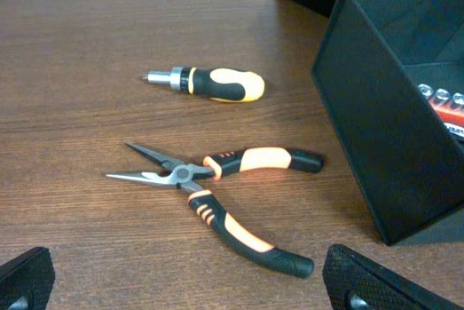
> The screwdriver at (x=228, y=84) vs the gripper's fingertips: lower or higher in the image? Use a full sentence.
In the image, the screwdriver at (x=228, y=84) appears higher than the gripper's fingertips.
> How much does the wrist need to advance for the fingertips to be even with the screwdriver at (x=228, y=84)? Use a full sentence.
Projected onto the approach axis, the distance from the fingertips to the screwdriver at (x=228, y=84) comes to 184 millimeters.
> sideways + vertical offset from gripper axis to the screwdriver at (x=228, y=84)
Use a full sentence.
Aligning the claw with the screwdriver at (x=228, y=84) in the gripper frame takes 33 millimeters right and 20 millimeters up.
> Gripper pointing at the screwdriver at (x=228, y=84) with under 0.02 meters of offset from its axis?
no
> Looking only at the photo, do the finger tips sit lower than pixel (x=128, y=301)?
No.
